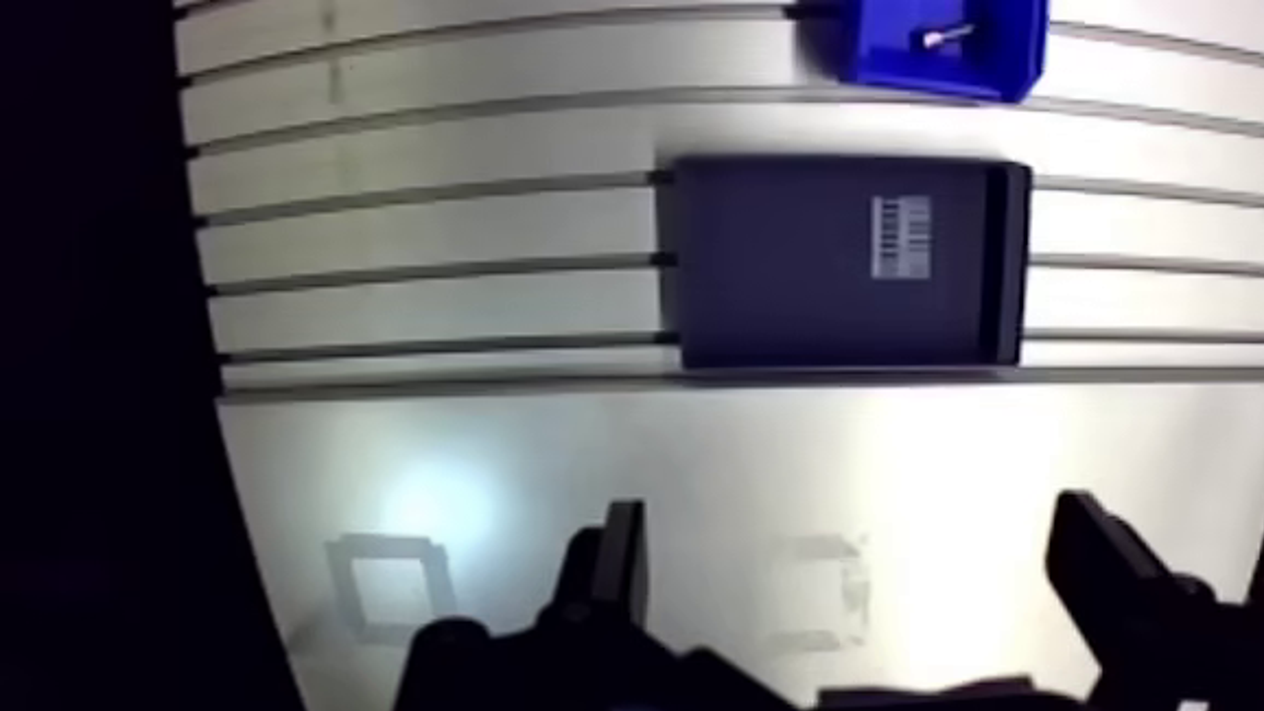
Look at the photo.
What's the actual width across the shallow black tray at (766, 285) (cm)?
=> Probably around 13.1 centimetres.
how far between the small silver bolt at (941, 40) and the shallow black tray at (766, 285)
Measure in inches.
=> About 7.2 inches.
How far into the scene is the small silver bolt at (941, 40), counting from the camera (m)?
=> Estimated at 0.442 metres.
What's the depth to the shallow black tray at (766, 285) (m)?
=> I'd say 0.503 metres.
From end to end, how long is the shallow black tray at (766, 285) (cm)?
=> About 22.6 centimetres.
